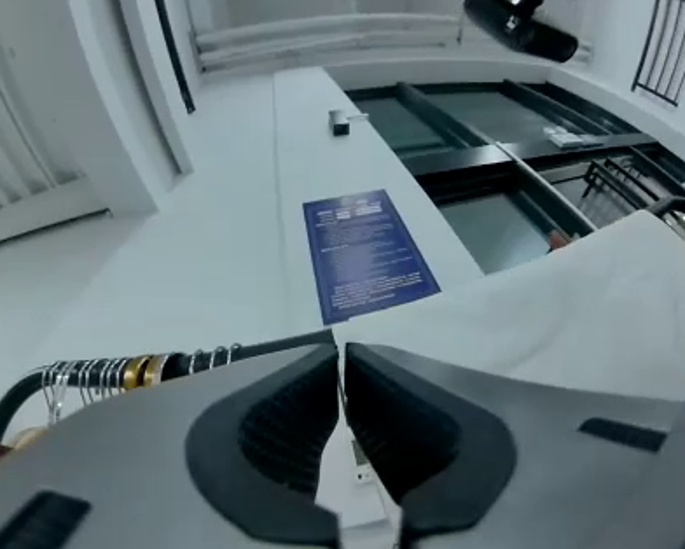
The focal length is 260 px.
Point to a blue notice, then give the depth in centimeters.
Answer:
(369,249), 74.3 centimeters

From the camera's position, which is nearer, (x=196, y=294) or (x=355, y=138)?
(x=196, y=294)

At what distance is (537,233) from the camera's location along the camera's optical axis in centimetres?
135.4

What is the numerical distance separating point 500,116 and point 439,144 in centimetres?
136.7

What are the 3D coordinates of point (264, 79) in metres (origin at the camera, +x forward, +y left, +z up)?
(2.174, 0.812, 1.955)

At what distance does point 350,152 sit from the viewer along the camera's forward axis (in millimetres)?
1090

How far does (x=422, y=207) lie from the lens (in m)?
0.847

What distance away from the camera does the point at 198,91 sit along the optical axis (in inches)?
83.43

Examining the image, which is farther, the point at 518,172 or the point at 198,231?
the point at 518,172

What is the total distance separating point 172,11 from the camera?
1415 millimetres

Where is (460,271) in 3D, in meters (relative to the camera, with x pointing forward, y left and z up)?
(0.685, -0.315, -0.001)

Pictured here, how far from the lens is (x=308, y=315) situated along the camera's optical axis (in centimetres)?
63.8

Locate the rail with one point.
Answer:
(187, 368)

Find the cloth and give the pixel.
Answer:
(605, 296)

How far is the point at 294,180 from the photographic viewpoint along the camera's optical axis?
976 millimetres

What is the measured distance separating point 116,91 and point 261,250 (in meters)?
0.822

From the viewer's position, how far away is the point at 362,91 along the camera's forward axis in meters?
2.714

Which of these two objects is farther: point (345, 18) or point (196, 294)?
point (345, 18)

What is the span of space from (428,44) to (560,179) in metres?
2.669

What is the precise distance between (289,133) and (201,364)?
4.423 feet
